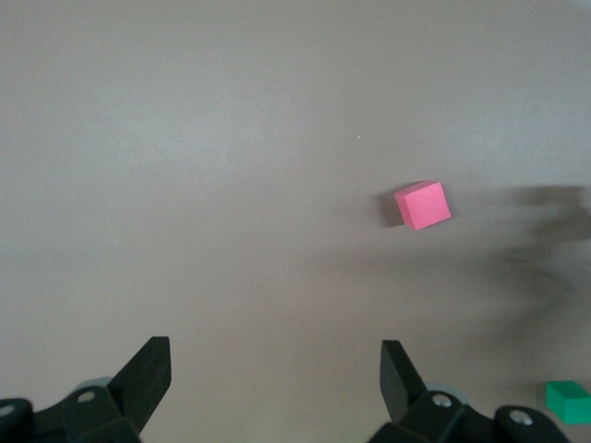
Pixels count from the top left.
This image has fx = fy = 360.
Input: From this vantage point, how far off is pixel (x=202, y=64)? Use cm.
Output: Roughly 58.5 cm.
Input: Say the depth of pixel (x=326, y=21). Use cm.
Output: 57.2 cm, roughly.
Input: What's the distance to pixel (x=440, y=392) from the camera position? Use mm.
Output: The depth is 109 mm.
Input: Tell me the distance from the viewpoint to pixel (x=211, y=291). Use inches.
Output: Maybe 25.6 in.
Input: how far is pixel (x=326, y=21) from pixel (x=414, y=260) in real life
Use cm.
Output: About 42.7 cm.
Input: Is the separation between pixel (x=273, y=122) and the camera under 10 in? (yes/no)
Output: No.
